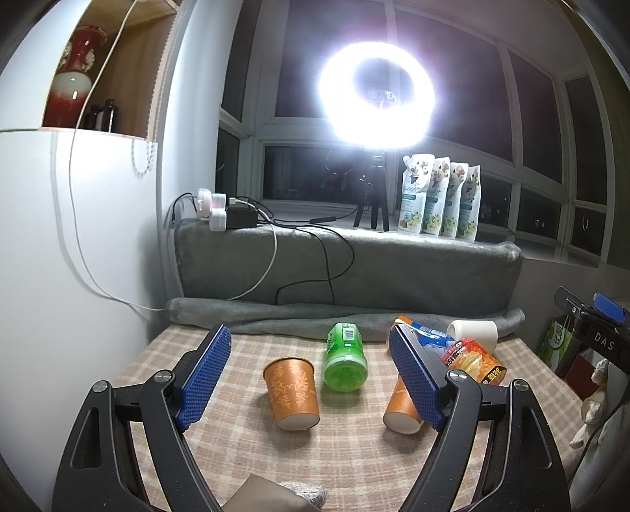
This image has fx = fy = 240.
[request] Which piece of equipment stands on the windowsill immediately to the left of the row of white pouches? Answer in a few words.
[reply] a black tripod
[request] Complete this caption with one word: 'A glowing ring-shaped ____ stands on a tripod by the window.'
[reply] light
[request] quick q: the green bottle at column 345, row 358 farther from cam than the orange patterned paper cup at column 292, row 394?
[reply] yes
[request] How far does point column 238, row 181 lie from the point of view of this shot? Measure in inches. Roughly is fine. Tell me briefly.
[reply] 43 inches.
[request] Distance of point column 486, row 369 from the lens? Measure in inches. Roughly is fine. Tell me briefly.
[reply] Estimated at 10 inches.
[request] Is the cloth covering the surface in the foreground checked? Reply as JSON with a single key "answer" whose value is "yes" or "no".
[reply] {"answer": "yes"}
